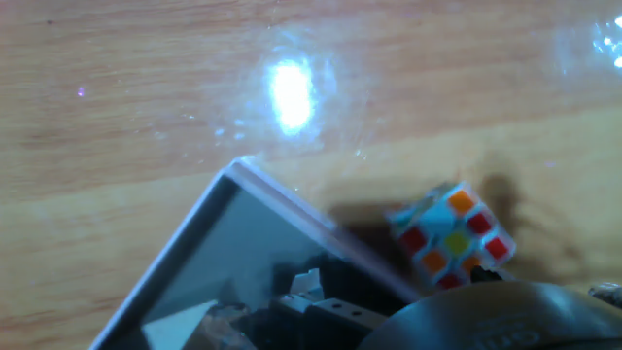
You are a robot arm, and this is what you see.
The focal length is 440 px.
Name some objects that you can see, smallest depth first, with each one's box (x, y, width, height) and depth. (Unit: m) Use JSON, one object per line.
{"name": "rubik's cube", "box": [388, 183, 128, 106], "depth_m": 0.275}
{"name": "glossy gray rectangular box", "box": [90, 159, 329, 191], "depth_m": 0.325}

